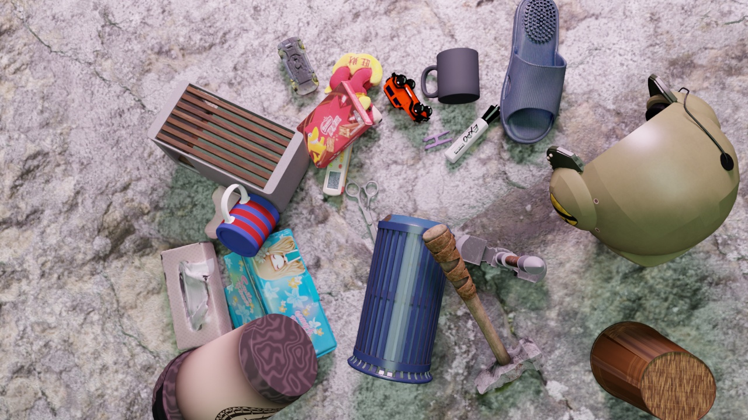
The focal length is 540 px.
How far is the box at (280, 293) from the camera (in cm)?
92.6
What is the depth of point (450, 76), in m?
0.890
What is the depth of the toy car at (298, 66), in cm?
96.3
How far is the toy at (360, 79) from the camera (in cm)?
93.9
